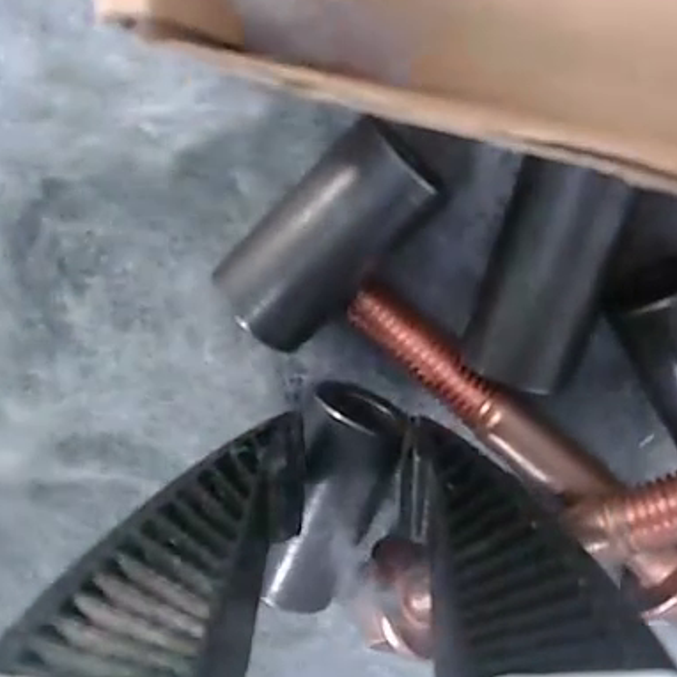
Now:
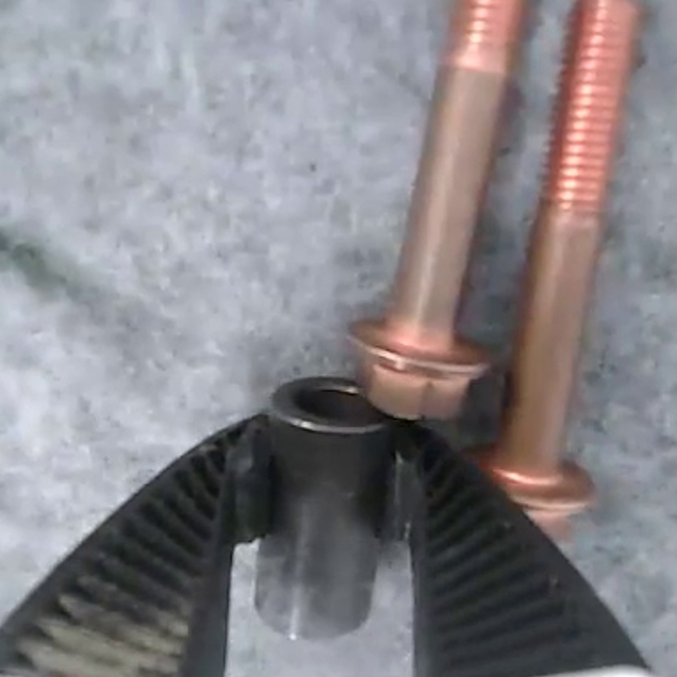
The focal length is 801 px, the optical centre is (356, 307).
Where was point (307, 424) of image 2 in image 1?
moved
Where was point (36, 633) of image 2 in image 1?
on the gripper
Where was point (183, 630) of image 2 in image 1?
on the gripper
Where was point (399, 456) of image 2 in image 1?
on the gripper
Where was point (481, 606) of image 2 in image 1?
on the gripper
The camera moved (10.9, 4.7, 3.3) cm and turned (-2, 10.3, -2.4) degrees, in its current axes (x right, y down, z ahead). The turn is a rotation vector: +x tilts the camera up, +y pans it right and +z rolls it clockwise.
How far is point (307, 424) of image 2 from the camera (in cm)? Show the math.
Match in image 1: it moved, so can't triangulate
Depth ≈ 11.4 cm
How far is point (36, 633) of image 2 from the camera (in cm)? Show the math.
Match in image 1: it moves with the camera, so can't triangulate
Depth ≈ 8.3 cm
